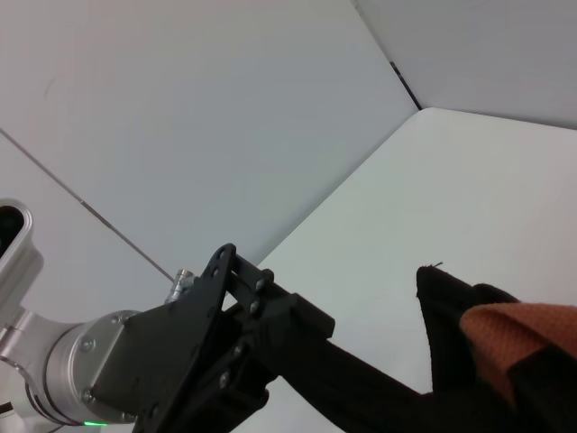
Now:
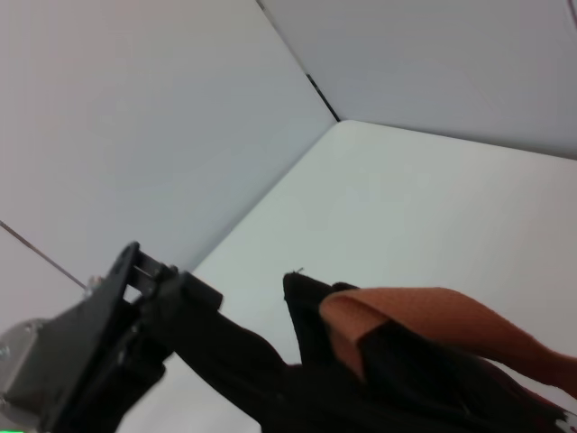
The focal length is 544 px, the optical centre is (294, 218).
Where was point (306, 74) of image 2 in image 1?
[390, 61]
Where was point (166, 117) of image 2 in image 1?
[244, 103]
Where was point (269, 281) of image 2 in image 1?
[341, 273]
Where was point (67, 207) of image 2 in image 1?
[146, 189]
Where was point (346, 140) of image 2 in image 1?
[428, 129]
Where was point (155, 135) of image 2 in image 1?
[232, 121]
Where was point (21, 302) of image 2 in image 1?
[100, 281]
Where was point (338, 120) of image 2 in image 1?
[420, 108]
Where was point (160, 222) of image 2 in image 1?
[234, 208]
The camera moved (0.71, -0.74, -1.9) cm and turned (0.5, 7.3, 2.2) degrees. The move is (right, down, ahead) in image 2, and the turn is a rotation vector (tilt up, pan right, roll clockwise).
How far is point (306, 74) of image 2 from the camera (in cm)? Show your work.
Same point in image 1: (390, 61)
Lens distortion: small
With the camera's turn undone = (390, 61) rotated by (-0.5, -7.3, -2.2) degrees = (314, 66)
Disparity in x = 314 - 306 = 8 px, too small to triangulate
Depth by eye ≈ 74.3 cm
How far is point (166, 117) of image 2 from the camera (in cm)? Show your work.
Same point in image 1: (244, 103)
Lens distortion: small
With the camera's turn undone = (244, 103) rotated by (-0.5, -7.3, -2.2) degrees = (169, 109)
Disparity in y = 109 - 117 = -8 px, too small to triangulate
Depth by eye ≈ 66.7 cm
